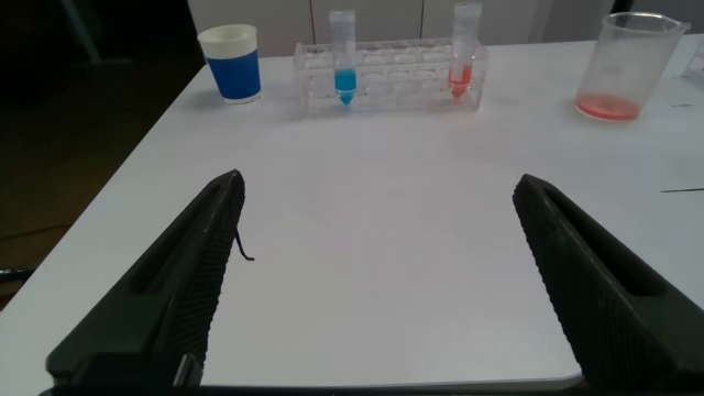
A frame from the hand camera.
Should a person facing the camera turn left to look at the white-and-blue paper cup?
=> No
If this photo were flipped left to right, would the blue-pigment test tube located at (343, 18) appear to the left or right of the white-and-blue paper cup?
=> Left
